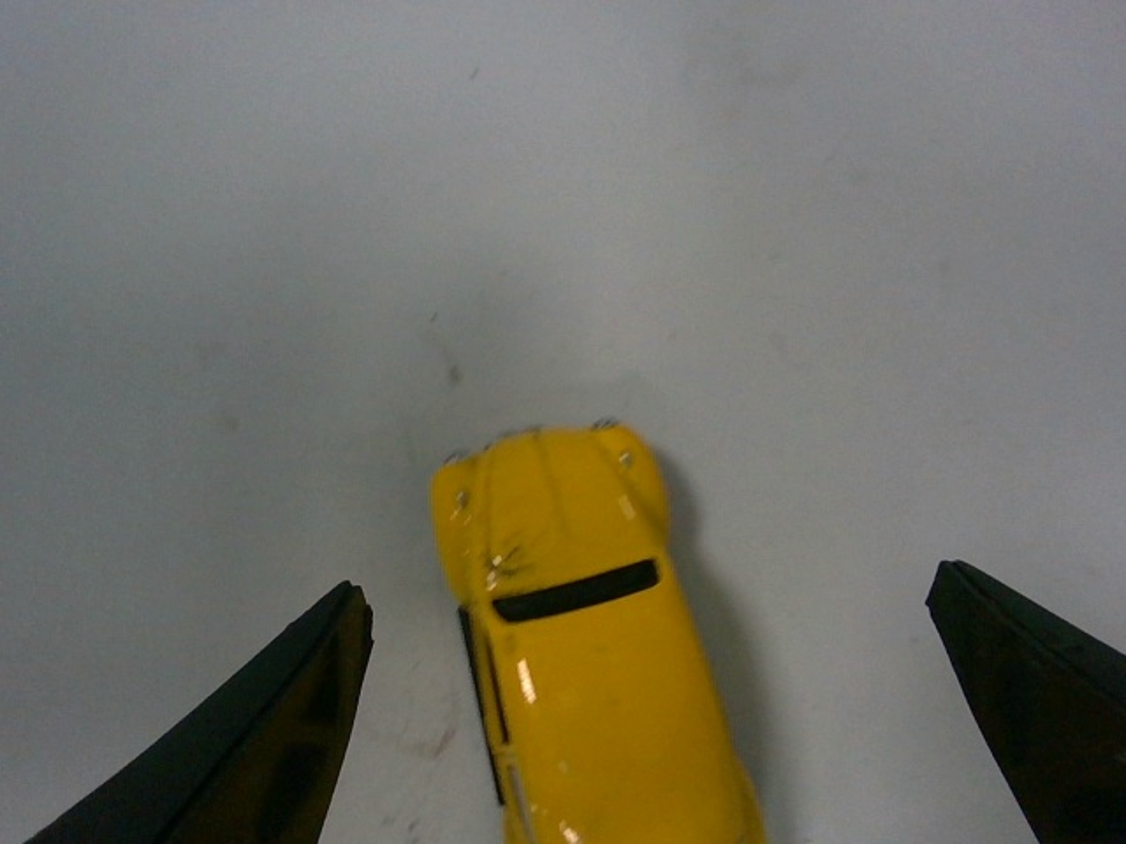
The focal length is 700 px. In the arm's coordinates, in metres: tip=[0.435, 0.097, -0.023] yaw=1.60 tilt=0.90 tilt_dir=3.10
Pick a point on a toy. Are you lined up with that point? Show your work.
Toy: at (607, 739)
Spot straight below the gripper: (593, 609)
Gap right in the image: about 0.001 m
Gap up in the image: about -0.021 m
Image right, in the arm's axes = (cos(yaw), sin(yaw)) = (cos(1.60), sin(1.60)) = (-0.029, 1.000)
Image up, in the arm's axes = (-sin(yaw), cos(yaw)) = (-1.000, -0.029)
Move = gap right * image right + gap up * image up = 0.001 * (-0.029, 1.000) + (-0.021) * (-1.000, -0.029) = (0.021, 0.002) m
Target = tip + move = (0.435, 0.097) + (0.021, 0.002) = (0.456, 0.099) m
Length of the move = sqrt(0.021^2 + 0.002^2) = 0.021 m
Lined up (within 0.02 m)? 0.021 >= 0.02, so no
